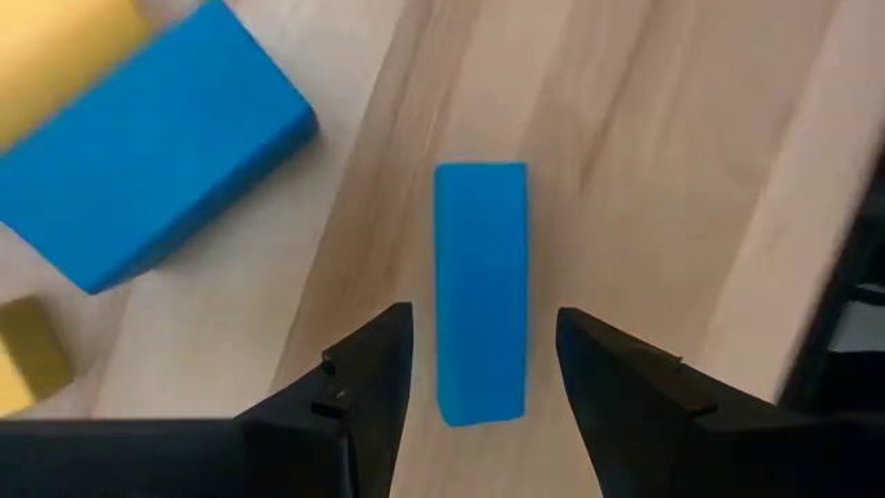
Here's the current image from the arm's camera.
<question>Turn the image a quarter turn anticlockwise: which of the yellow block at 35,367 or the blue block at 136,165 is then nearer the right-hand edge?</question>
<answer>the yellow block</answer>
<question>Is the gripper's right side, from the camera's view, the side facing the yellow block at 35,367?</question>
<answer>no</answer>
